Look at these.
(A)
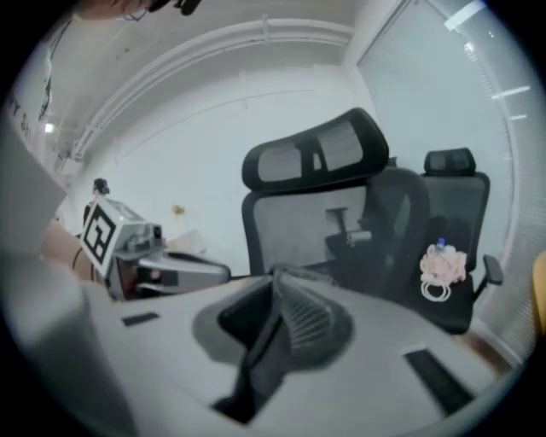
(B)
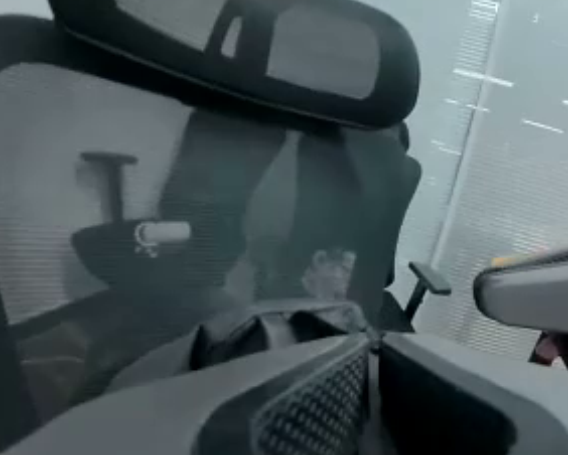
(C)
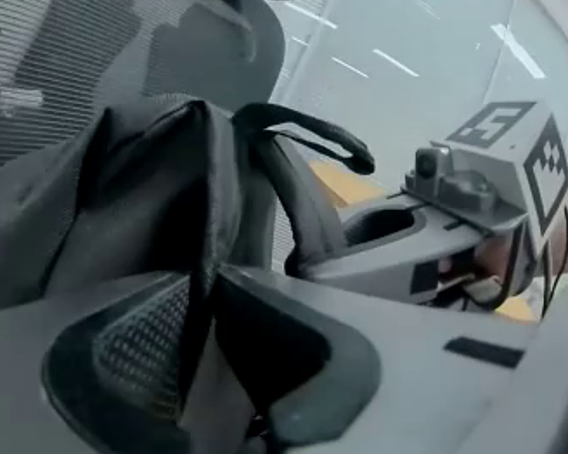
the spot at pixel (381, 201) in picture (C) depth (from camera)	214 mm
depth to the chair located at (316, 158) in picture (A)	279 mm
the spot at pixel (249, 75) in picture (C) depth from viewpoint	305 mm
